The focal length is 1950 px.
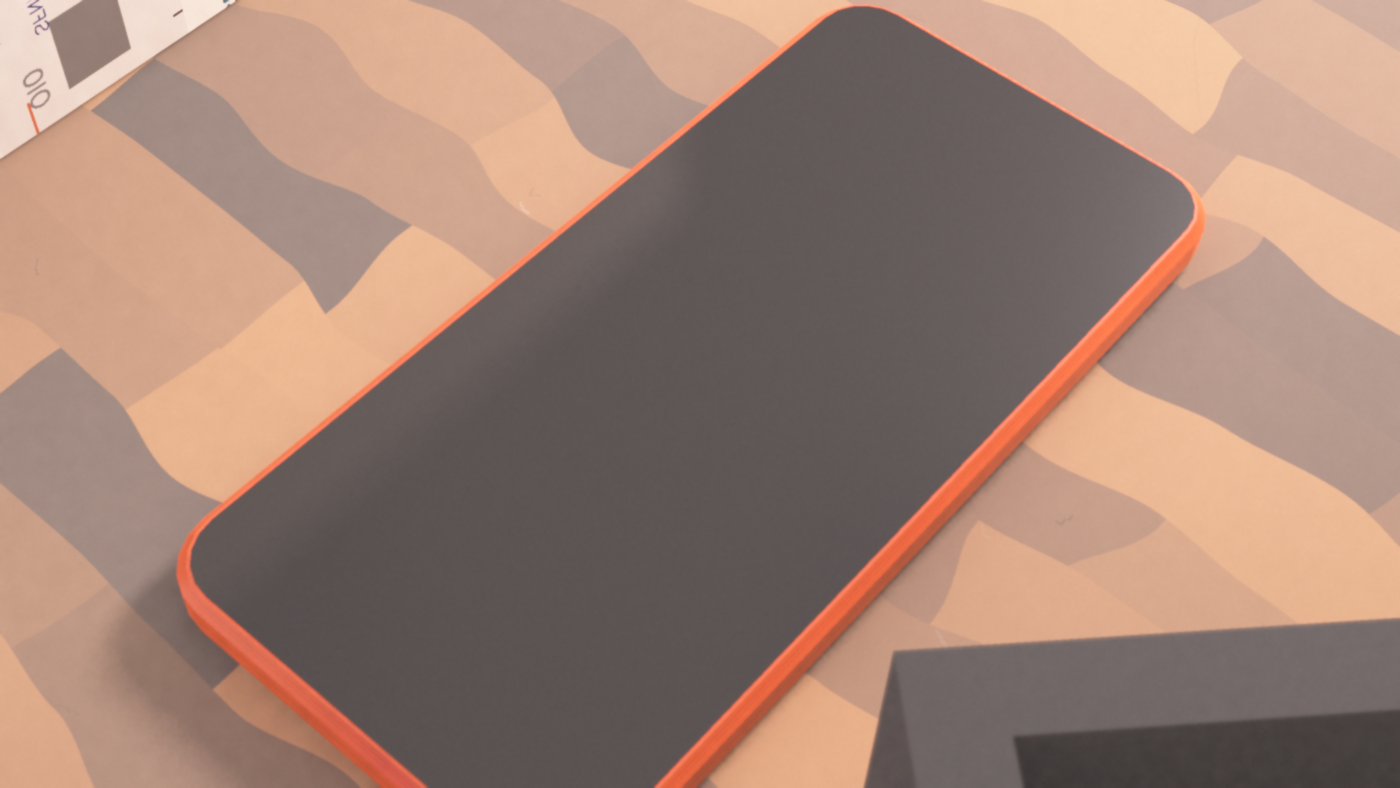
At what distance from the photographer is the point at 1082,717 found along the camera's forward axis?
17.2 centimetres

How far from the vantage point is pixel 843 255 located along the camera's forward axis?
0.958 feet

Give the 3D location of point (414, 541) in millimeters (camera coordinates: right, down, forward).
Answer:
(-38, 20, 260)

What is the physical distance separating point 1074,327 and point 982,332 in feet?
0.045

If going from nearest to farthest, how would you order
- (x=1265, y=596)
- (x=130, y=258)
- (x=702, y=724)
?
(x=702, y=724) → (x=1265, y=596) → (x=130, y=258)

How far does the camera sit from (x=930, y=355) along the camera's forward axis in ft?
0.922

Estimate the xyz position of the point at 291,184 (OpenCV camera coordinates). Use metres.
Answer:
(-0.065, -0.033, 0.309)

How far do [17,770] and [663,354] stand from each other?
0.103m

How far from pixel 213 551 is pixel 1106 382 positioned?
0.131 meters

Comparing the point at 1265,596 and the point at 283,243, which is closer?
the point at 1265,596

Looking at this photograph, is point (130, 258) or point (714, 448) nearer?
point (714, 448)

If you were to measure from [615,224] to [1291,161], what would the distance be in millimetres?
113

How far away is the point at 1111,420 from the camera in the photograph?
0.285 meters

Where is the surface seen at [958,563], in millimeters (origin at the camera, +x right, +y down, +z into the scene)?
(36, 23, 270)

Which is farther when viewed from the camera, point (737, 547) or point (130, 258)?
point (130, 258)

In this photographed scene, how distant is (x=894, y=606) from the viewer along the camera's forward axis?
26.5 cm

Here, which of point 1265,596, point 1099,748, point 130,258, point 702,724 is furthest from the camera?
point 130,258

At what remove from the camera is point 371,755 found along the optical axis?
0.794ft

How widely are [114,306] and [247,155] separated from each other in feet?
0.116

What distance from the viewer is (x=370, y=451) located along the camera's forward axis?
0.268 m

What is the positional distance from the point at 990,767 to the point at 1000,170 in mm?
152

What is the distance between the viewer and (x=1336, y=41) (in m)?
0.335

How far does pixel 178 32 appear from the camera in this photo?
326mm
